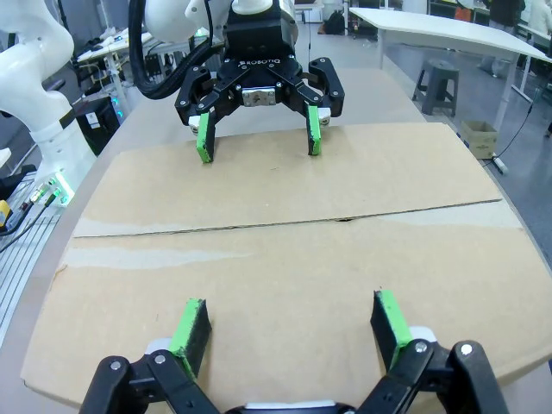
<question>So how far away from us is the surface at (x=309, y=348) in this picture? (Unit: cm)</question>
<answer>The z-distance from the camera to the surface at (x=309, y=348) is 14.2 cm.</answer>
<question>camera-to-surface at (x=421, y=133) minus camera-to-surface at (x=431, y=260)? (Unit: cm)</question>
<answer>Relative to the surface at (x=431, y=260), the surface at (x=421, y=133) is further back by 10.1 cm.</answer>
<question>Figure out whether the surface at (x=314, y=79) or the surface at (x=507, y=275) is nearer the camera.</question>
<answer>In this photo, of the surface at (x=507, y=275) and the surface at (x=314, y=79), the one closer to the camera is the surface at (x=507, y=275).</answer>
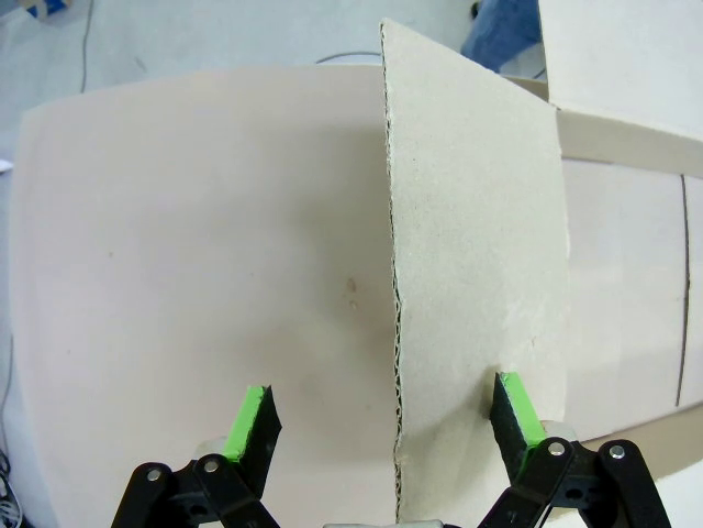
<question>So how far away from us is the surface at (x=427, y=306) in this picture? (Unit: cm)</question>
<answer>The z-distance from the camera to the surface at (x=427, y=306) is 12.8 cm.</answer>
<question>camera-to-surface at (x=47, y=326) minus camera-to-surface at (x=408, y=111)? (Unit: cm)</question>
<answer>Relative to the surface at (x=408, y=111), the surface at (x=47, y=326) is further back by 14.6 cm.</answer>
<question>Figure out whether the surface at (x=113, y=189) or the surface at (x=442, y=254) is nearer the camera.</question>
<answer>In this photo, of the surface at (x=442, y=254) and the surface at (x=113, y=189), the one closer to the camera is the surface at (x=442, y=254).</answer>
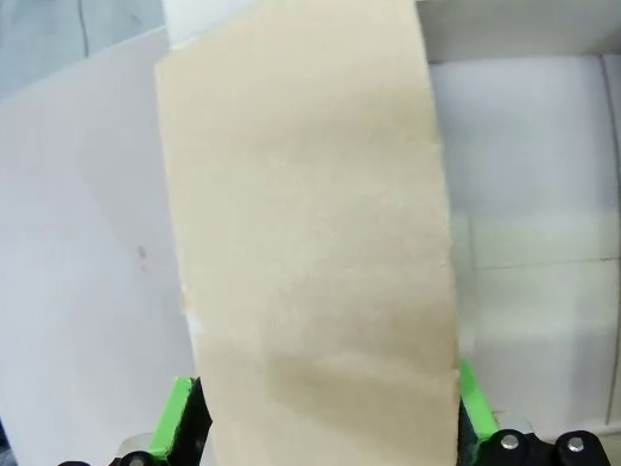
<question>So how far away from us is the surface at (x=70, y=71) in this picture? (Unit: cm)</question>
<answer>The z-distance from the camera to the surface at (x=70, y=71) is 32.3 cm.</answer>
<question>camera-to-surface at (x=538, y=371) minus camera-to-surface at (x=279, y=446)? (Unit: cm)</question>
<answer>Relative to the surface at (x=279, y=446), the surface at (x=538, y=371) is further back by 7.1 cm.</answer>
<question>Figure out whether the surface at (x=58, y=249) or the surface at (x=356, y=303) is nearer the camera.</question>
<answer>In this photo, of the surface at (x=356, y=303) and the surface at (x=58, y=249), the one closer to the camera is the surface at (x=356, y=303).</answer>
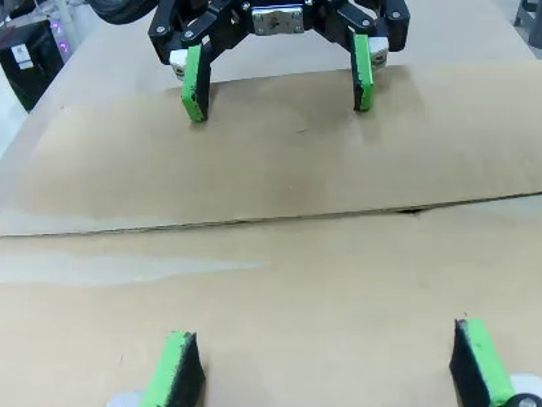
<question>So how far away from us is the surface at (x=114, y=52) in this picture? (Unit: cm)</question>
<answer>The z-distance from the camera to the surface at (x=114, y=52) is 60.3 cm.</answer>
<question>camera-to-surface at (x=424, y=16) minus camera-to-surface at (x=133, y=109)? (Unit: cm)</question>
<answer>Relative to the surface at (x=133, y=109), the surface at (x=424, y=16) is further back by 27.7 cm.</answer>
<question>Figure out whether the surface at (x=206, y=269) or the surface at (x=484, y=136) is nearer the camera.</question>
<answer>In this photo, of the surface at (x=484, y=136) and the surface at (x=206, y=269), the one closer to the camera is the surface at (x=206, y=269).</answer>
